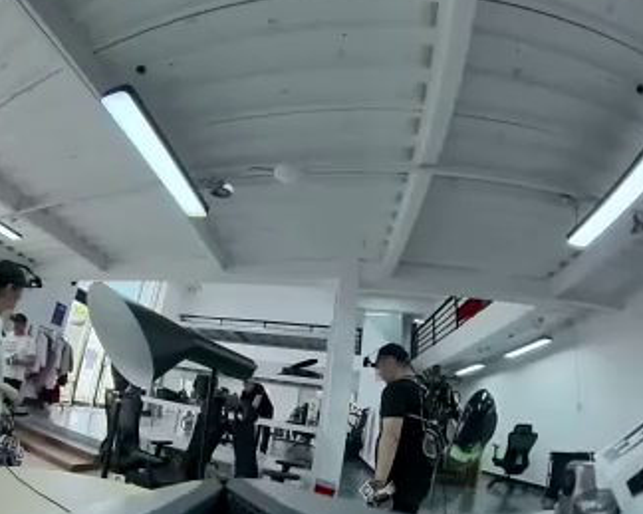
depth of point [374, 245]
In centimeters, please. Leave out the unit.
283.6

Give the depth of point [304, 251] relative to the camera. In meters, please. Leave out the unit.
2.954

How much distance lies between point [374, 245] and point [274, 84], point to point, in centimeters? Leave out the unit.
167.2

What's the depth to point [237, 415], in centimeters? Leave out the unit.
163.5

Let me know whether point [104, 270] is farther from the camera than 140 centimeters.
Yes.

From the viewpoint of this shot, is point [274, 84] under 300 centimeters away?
Yes.

